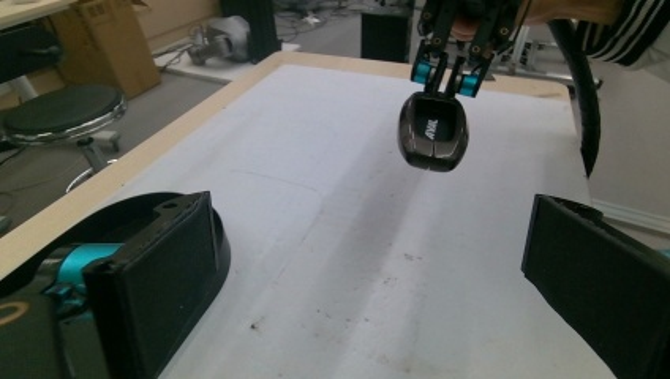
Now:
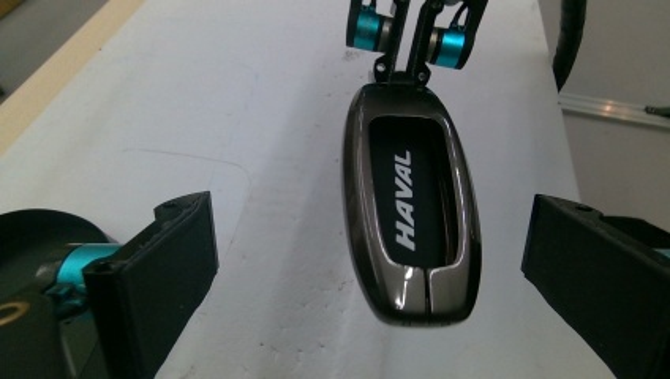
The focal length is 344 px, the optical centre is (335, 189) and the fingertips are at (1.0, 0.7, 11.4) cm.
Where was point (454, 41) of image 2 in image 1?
[470, 81]
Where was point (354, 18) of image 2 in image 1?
[416, 65]
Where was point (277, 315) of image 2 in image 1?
[333, 292]
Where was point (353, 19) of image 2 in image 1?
[415, 66]
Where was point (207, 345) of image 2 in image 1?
[276, 304]
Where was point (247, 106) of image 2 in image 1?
[326, 152]
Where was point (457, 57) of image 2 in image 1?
[472, 89]
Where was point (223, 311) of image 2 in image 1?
[291, 284]
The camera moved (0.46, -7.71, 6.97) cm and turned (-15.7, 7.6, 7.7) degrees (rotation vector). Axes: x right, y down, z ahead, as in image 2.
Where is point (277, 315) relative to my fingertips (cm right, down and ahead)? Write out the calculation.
Match in image 1: (333, 292)
Lens distortion: small
With the camera's turn undone = (333, 292) rotated by (15.7, -7.6, -7.7) degrees = (295, 198)
Shift in y = 198 - 315 = -117 px
Pixels from centre = 198 - 189 = 9 px
Depth = (focal length · move down - pixels from centre · move ahead) / shift = (344 · (-7.71) - 9 · 6.97) / (-117) = (-2652.24 - 62.73) / (-117) = -2714.97 / (-117) = 23.2 cm
Right of the camera = (x - centre x) · depth / focal length = (277 - 335) · 23.2 / 344 = -3.9 cm
Down from the camera = (y - centre y) · depth / focal length = (315 - 189) · 23.2 / 344 = 8.5 cm
From the fingertips = (right, down, depth) - fingertips = (-3.9, 8.5, 23.2) - (1.0, 0.7, 11.4) = (-4.9, 7.8, 11.8) cm
Is that point where the fingertips would close? no
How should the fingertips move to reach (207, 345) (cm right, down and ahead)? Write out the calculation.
Match in image 1: (276, 304)
Lens distortion: small
With the camera's turn undone = (276, 304) rotated by (15.7, -7.6, -7.7) degrees = (242, 217)
Shift in y = 217 - 345 = -128 px
Pixels from centre = 217 - 189 = 28 px
Depth = (focal length · move down - pixels from centre · move ahead) / shift = (344 · (-7.71) - 28 · 6.97) / (-128) = (-2652.24 - 195.16) / (-128) = -2847.4 / (-128) = 22.2 cm
Right of the camera = (x - centre x) · depth / focal length = (207 - 335) · 22.2 / 344 = -8.3 cm
Down from the camera = (y - centre y) · depth / focal length = (345 - 189) · 22.2 / 344 = 10.1 cm
From the fingertips = (right, down, depth) - fingertips = (-8.3, 10.1, 22.2) - (1.0, 0.7, 11.4) = (-9.3, 9.4, 10.8) cm
Is that point where the fingertips would close? no
